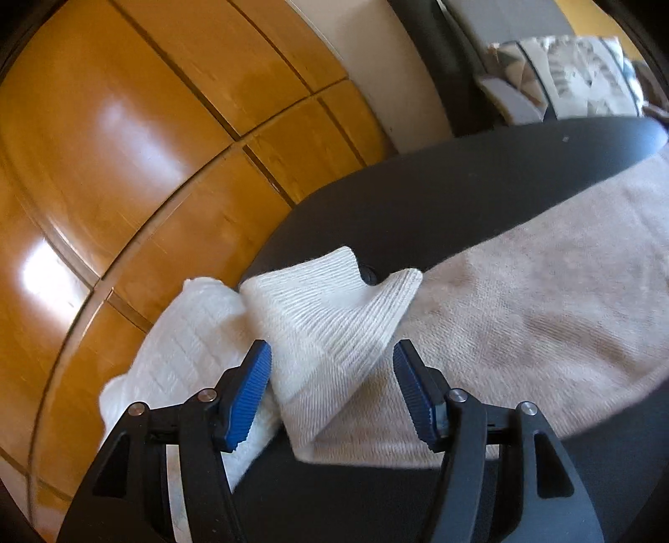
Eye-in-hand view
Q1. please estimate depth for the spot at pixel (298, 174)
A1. 57.5 centimeters.

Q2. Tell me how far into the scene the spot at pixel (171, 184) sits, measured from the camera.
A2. 35.5 centimeters.

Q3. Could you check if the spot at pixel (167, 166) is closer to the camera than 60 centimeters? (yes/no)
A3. Yes.

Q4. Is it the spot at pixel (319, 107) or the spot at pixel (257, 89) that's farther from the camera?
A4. The spot at pixel (319, 107).

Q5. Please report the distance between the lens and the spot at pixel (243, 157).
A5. 46.4 centimeters.

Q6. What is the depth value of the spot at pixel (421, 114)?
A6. 87.2 centimeters.

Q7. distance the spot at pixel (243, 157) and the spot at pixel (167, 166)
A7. 16.4 centimeters.

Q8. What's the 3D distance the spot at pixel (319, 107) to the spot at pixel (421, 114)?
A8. 49.4 centimeters.

